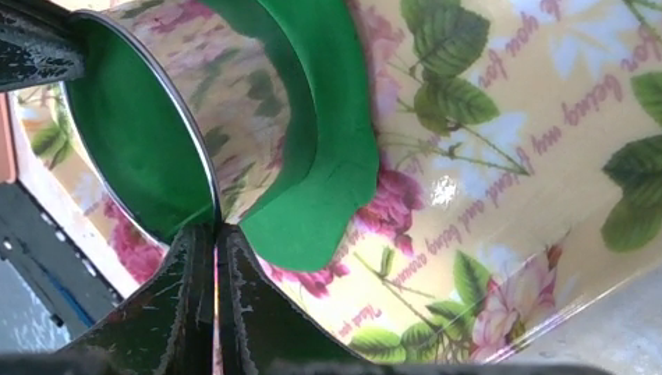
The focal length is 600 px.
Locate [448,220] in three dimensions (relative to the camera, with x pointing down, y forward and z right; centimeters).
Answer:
(0.8, 15.3, 2.7)

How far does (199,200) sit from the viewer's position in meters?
0.171

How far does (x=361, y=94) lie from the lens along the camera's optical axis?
0.478ft

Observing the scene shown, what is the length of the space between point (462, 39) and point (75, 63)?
0.096 m

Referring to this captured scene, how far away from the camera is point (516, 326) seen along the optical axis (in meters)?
0.140

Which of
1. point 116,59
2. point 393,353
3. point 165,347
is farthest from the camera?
point 393,353

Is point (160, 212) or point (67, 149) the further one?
point (67, 149)

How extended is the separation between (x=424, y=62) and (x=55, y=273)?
0.351m

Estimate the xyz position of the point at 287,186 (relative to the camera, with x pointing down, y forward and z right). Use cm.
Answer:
(0.0, 16.1, -1.2)

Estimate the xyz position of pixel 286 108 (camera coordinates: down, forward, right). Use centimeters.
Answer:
(-1.9, 14.7, -1.1)

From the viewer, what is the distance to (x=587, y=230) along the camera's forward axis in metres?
0.129

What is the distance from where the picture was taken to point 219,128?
131mm

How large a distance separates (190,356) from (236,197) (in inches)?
2.52

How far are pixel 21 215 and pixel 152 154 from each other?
277 millimetres

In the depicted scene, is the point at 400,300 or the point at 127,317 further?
the point at 400,300

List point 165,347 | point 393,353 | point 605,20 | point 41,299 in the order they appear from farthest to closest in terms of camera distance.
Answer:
1. point 41,299
2. point 393,353
3. point 605,20
4. point 165,347

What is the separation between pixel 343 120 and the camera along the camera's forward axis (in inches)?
5.97

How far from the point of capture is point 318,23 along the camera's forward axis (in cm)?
14.3

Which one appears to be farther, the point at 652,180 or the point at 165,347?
the point at 652,180

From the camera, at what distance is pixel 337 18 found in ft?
0.457

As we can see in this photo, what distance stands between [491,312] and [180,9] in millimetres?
104

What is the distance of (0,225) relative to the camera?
0.437 meters

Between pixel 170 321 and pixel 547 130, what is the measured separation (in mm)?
83
